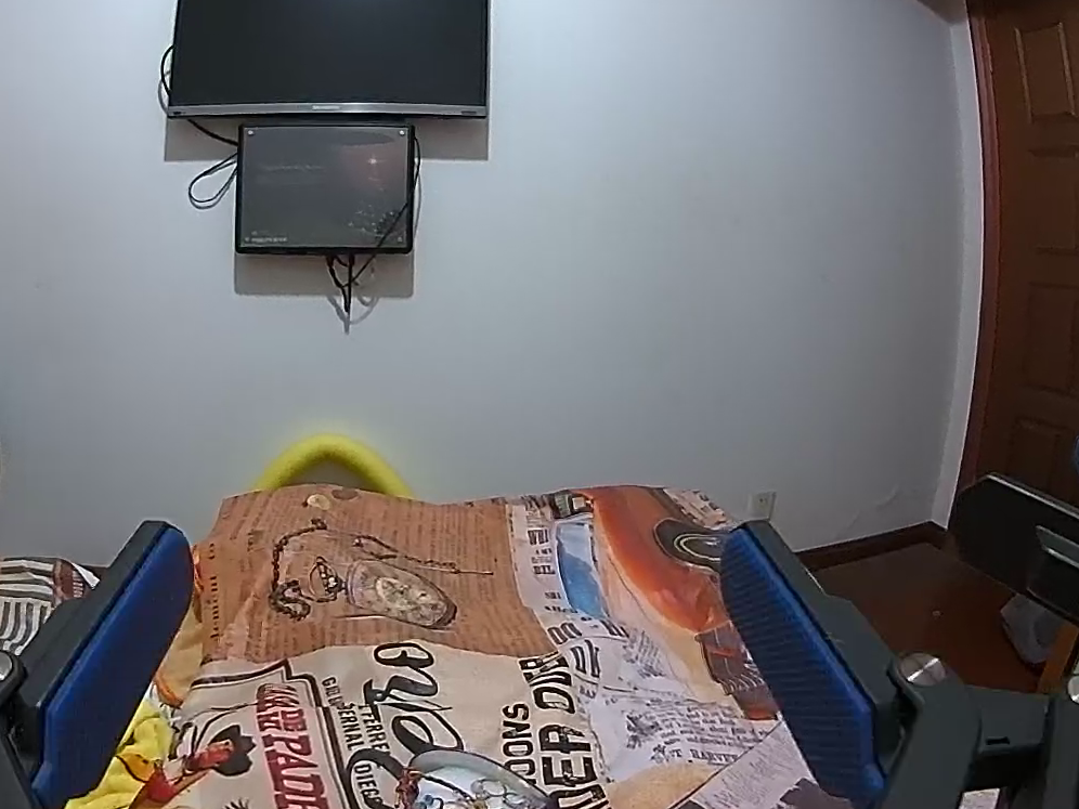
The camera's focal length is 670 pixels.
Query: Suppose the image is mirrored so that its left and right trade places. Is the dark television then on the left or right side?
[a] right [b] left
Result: a
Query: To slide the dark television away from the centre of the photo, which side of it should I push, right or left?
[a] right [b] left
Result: a
